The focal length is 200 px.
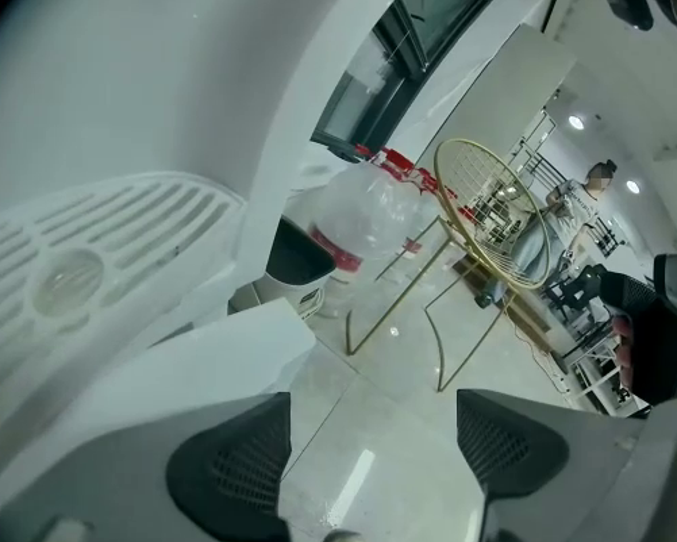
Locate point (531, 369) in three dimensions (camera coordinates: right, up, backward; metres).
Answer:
(1.502, -0.744, -1.062)

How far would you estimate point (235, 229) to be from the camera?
0.09 m

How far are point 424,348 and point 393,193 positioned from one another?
2.046ft

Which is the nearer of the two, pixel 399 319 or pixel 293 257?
pixel 293 257

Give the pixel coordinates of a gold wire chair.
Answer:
[491, 219]

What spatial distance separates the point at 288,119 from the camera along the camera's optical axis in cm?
7.6

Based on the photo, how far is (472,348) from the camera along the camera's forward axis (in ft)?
2.99

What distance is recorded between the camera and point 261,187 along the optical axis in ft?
0.30

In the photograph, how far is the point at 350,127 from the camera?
1202 mm

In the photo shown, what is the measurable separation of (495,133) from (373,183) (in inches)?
42.31

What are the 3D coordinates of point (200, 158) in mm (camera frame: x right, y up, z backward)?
(-55, 45, -71)

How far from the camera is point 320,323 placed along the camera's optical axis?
0.65 metres

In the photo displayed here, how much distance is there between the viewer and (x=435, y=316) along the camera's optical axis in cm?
98.5

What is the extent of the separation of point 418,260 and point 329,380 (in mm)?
784

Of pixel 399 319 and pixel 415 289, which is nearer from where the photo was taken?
pixel 399 319

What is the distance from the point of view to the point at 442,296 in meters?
1.21

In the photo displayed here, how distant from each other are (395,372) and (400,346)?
124 millimetres

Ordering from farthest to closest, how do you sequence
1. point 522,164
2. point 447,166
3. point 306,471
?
point 522,164
point 447,166
point 306,471

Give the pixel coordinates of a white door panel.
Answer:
(192, 372)
